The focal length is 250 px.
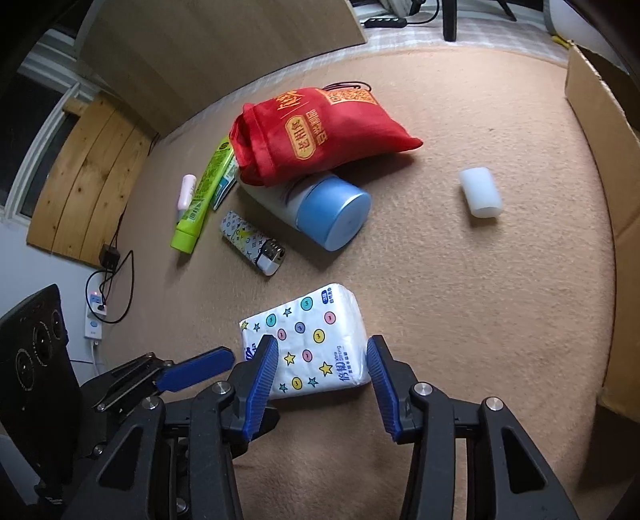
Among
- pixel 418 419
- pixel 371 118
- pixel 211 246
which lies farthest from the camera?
pixel 211 246

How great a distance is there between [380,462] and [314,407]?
0.056 meters

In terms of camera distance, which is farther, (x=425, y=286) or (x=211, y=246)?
(x=211, y=246)

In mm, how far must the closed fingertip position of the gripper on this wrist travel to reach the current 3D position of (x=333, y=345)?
12

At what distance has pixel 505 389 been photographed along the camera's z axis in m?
0.094

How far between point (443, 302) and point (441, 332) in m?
0.016

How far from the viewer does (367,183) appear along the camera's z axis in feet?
0.531

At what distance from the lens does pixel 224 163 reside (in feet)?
0.763

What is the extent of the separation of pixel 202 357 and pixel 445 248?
16.6 cm

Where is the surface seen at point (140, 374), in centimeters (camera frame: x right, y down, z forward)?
(-12.4, 6.7, 12.7)

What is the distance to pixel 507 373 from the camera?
3.80 inches

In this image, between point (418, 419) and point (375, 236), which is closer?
point (418, 419)

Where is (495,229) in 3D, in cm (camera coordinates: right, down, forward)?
(10.1, -2.8, 11.5)

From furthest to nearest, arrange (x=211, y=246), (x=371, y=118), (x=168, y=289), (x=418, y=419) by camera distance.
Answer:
(x=168, y=289)
(x=211, y=246)
(x=371, y=118)
(x=418, y=419)

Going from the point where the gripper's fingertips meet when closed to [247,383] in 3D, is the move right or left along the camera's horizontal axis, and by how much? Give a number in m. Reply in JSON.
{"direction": "left", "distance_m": 0.028}

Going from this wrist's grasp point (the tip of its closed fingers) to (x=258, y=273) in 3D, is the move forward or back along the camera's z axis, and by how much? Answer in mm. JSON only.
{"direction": "forward", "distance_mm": 61}

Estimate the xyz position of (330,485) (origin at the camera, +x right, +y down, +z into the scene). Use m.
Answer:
(0.006, 0.140, 0.123)

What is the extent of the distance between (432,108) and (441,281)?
0.463 ft

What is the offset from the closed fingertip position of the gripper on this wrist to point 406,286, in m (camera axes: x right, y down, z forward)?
(0.048, -0.031, 0.006)

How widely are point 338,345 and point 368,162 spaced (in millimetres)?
130

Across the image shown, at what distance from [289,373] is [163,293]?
0.227 metres

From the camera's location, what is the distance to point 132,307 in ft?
1.020

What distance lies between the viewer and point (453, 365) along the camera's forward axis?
0.113 metres

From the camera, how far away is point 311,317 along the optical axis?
128mm

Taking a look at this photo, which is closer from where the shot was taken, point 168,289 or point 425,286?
point 425,286

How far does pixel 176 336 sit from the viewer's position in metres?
0.230

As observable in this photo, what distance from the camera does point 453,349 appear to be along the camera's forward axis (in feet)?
0.377
